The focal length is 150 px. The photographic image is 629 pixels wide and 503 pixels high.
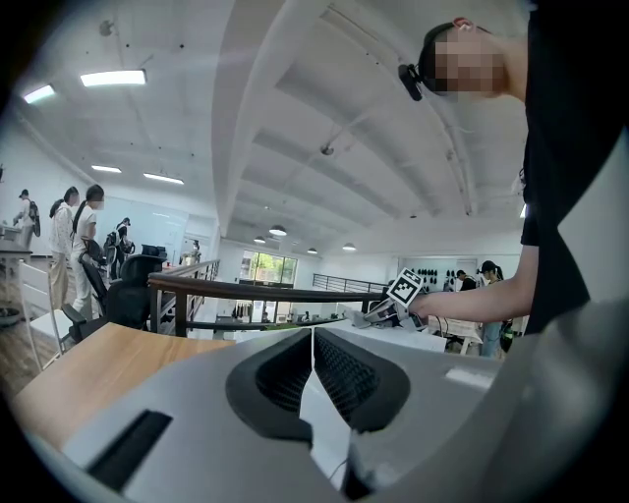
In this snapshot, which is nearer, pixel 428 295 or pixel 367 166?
pixel 428 295

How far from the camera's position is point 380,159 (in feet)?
8.30

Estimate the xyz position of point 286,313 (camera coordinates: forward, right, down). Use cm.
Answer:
(791.4, -156.1, 339.1)

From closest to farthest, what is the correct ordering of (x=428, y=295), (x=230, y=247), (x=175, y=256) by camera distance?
(x=428, y=295)
(x=175, y=256)
(x=230, y=247)

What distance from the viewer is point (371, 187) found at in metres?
3.80

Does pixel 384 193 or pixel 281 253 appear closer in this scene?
pixel 384 193

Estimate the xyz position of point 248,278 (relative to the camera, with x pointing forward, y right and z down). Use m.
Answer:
(6.497, -3.057, 1.164)

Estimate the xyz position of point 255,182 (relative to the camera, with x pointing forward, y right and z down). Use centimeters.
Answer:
(394.3, -173.3, -208.3)

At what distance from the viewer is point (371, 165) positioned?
300.8 centimetres

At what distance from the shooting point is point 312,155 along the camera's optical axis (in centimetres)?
298.5

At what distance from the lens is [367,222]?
19.178 feet

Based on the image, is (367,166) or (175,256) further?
(175,256)

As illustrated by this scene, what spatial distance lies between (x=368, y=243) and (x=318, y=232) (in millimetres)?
2379

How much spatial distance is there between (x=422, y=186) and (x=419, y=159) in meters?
1.02

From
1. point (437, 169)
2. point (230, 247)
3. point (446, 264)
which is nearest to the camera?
point (437, 169)

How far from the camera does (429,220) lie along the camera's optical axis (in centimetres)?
427.4

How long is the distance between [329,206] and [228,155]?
406.3 cm

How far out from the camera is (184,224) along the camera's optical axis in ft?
12.14

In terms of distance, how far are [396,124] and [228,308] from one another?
874.2 centimetres

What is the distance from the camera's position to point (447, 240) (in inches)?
150.70

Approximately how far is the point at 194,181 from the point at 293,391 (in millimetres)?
5797

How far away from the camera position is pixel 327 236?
6.89 metres

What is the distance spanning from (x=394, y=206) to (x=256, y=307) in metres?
7.68
